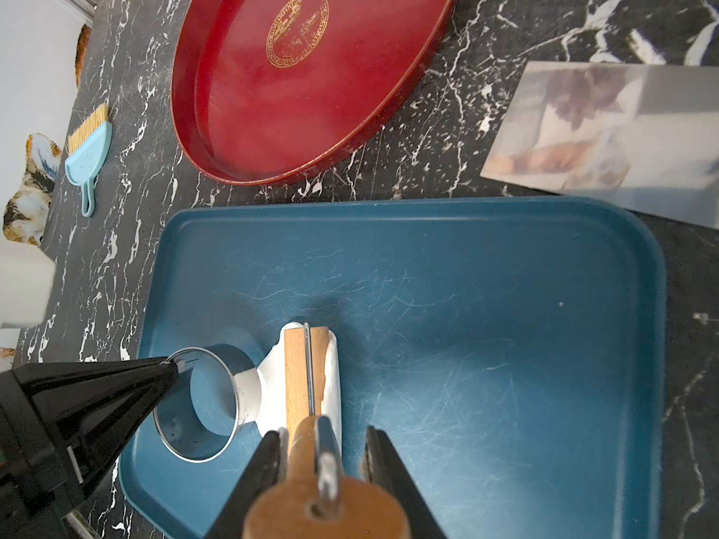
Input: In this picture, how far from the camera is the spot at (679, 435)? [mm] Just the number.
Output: 151
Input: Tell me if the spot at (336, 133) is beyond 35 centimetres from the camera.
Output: no
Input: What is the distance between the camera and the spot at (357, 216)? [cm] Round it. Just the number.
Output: 23
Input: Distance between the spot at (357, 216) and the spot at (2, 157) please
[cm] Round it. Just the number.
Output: 69
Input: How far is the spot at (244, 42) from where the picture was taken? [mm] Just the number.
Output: 316
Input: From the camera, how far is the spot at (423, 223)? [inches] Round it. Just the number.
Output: 8
